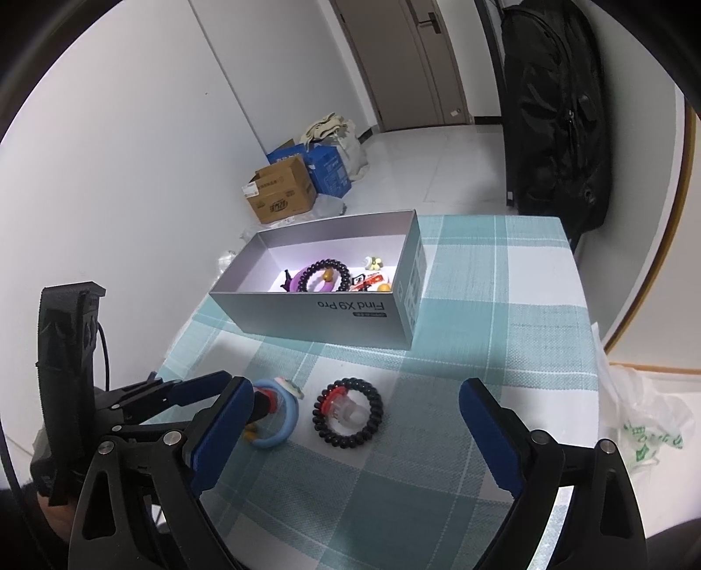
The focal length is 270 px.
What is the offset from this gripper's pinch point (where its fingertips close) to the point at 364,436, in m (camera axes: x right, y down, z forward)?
(0.003, 0.048, 0.030)

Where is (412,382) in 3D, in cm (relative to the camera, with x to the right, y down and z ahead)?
(3.8, 5.4, 18.0)

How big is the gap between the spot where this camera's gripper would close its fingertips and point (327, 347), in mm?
99

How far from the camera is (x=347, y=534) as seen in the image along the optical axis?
0.119m

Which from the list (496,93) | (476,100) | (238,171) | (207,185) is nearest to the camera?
(207,185)

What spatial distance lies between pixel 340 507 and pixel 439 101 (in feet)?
8.310

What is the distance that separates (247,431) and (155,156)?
107.7cm

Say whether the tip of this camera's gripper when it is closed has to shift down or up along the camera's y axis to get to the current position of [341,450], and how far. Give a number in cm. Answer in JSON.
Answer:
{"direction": "down", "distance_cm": 6.0}

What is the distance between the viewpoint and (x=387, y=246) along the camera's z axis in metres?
0.248

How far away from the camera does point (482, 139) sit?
4.906ft

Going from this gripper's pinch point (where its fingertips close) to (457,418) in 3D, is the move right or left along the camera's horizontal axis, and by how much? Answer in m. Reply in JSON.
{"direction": "right", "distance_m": 0.062}

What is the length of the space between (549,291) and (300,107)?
1752mm

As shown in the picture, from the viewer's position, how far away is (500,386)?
0.501ft

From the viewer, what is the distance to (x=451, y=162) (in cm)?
133.8

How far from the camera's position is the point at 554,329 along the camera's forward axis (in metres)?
0.161

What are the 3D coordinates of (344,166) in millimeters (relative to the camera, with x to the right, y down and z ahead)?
(-71, -762, 1363)

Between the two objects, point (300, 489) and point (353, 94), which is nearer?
point (300, 489)

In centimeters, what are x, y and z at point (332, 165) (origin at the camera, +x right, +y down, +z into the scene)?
(-12.7, -71.3, 125.7)

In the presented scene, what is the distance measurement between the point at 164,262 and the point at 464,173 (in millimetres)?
1442

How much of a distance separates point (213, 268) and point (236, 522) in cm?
109.8

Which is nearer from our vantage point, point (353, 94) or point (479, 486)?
point (479, 486)

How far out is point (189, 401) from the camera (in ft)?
0.564

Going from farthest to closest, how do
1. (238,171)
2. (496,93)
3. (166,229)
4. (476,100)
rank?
(476,100) → (496,93) → (238,171) → (166,229)

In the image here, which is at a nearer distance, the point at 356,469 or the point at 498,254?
the point at 356,469

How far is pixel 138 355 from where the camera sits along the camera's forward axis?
0.759 metres

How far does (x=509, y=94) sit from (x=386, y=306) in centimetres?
43.8

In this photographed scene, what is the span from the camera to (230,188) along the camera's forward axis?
41.21 inches
